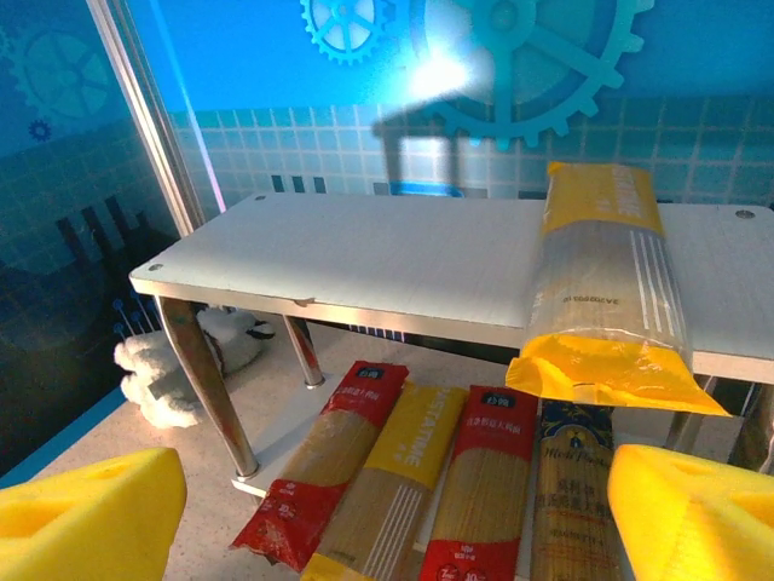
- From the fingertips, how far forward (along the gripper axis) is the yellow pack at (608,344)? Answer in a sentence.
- Projected onto the approach axis, the distance from the fingertips to the yellow pack at (608,344) comes to 4.8 inches.
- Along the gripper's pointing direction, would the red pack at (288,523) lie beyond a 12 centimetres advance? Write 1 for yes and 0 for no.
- 1
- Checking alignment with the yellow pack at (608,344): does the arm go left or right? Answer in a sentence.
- Relative to the end effector, the yellow pack at (608,344) falls on the right.
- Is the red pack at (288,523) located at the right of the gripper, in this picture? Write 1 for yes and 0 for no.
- 0
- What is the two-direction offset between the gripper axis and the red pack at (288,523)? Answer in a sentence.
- To center the red pack at (288,523) on the tool axis, the gripper moves 4.0 inches left and 13.2 inches down.
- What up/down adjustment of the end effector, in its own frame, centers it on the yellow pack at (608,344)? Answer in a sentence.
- The up/down offset of the yellow pack at (608,344) from the tool axis, in the gripper frame, is 1.8 inches down.
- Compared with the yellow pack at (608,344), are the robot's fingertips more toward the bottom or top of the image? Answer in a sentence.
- The robot's fingertips are closer to the bottom edge than the yellow pack at (608,344).
